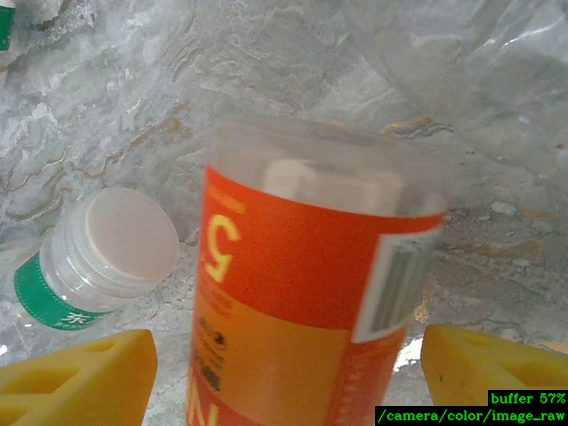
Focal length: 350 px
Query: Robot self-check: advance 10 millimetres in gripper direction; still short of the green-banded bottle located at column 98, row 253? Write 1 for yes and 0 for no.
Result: 1
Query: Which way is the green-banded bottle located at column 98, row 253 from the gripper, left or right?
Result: left
